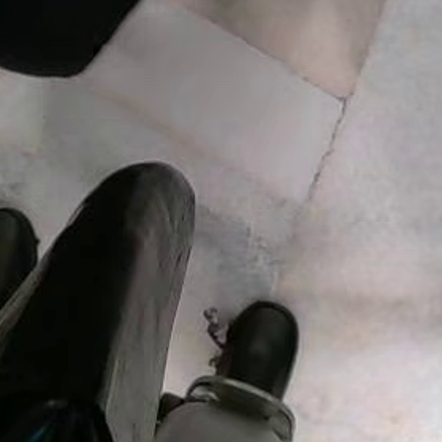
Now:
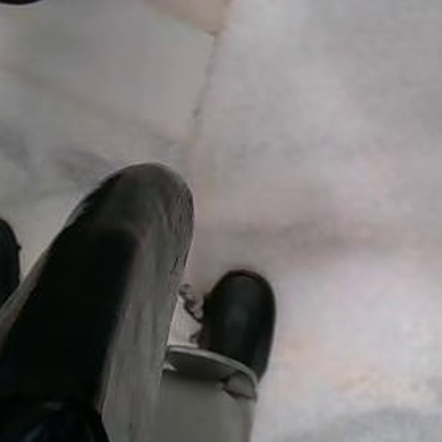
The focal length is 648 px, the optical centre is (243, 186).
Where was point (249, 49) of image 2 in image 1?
[376, 119]
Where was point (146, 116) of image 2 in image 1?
[264, 174]
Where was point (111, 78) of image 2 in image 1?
[233, 132]
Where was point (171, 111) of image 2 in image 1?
[291, 172]
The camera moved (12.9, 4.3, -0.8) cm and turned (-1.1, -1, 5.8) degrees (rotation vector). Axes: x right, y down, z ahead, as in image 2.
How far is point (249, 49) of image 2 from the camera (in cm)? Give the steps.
Same point in image 1: (376, 119)
Lens distortion: small
Without the rotation = (376, 119) rotated by (1.1, 1, -5.8) degrees = (380, 92)
Disparity in x = 380 − 249 = 131 px
Pixels from centre = 380 − 243 = 137 px
Depth = (focal length × move right − pixels from centre × move ahead) / disparity = (648 × 12.9 − 137 × (-0.8)) / 131 = (8359.2 − (-109.6)) / 131 = 8468.8 / 131 = 64.6 cm
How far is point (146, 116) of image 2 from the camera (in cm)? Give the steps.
Same point in image 1: (264, 174)
Lens distortion: small
Without the rotation = (264, 174) rotated by (1.1, 1, -5.8) degrees = (273, 159)
Disparity in x = 273 − 146 = 127 px
Pixels from centre = 273 − 243 = 30 px
Depth = (focal length × move right − pixels from centre × move ahead) / disparity = (648 × 12.9 − 30 × (-0.8)) / 127 = (8359.2 − (-24)) / 127 = 8383.2 / 127 = 66.0 cm
